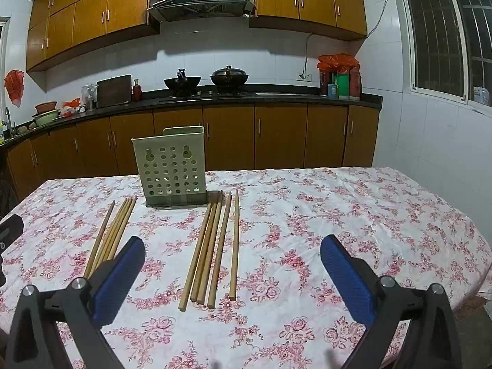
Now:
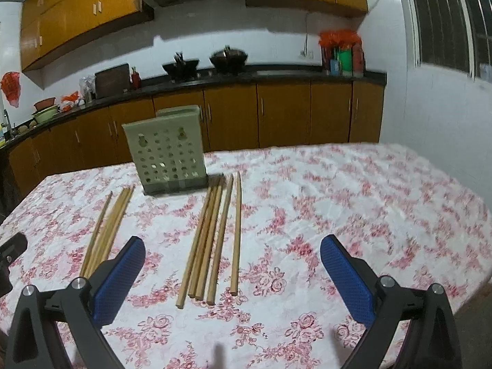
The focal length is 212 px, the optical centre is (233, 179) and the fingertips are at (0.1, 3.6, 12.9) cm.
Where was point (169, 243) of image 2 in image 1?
[171, 252]
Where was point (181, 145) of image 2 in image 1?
[185, 162]
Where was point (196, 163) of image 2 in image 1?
[198, 180]
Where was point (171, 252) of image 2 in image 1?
[173, 261]
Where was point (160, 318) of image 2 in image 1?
[163, 319]
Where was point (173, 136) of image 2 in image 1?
[178, 153]
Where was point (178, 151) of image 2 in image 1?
[183, 167]
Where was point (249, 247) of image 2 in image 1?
[246, 258]
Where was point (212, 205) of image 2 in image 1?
[212, 220]
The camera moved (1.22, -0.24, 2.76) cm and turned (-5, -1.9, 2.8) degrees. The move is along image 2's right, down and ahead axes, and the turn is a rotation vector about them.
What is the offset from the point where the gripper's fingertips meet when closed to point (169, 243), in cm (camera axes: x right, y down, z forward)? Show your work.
In image 1: (171, 252)
Lens distortion: small
Corrected for the turn = (171, 252) rotated by (5, 1.9, -2.8) degrees = (183, 234)
Shift in x = 183 - 169 = 14 px
Pixels from centre = 183 - 233 = -50 px
Depth = (focal length × move right - pixels from centre × move ahead) / shift = (212 × 1.22 - (-50) × 2.76) / 14 = (258.64 - (-138)) / 14 = 396.64 / 14 = 28.3 cm
Right of the camera ≈ -9.3 cm
Down from the camera ≈ 9.1 cm
From the fingertips = (right, down, depth) - fingertips = (-9.3, 9.1, 28.3) - (0.1, 3.6, 12.9) = (-9.4, 5.5, 15.4) cm
Between the fingers? no
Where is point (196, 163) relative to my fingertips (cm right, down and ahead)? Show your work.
In image 1: (198, 180)
Lens distortion: small
Corrected for the turn = (198, 180) rotated by (5, 1.9, -2.8) degrees = (205, 163)
Shift in x = 205 - 196 = 9 px, too small to triangulate
Estimated depth ≈ 37.7 cm
Right of the camera = (x - centre x) × depth / focal length = (196 - 233) × 37.7 / 212 = -6.6 cm
Down from the camera = (y - centre y) × depth / focal length = (163 - 179) × 37.7 / 212 = -2.8 cm
From the fingertips = (right, down, depth) - fingertips = (-6.6, -2.8, 37.7) - (0.1, 3.6, 12.9) = (-6.7, -6.4, 24.8) cm
Between the fingers? no
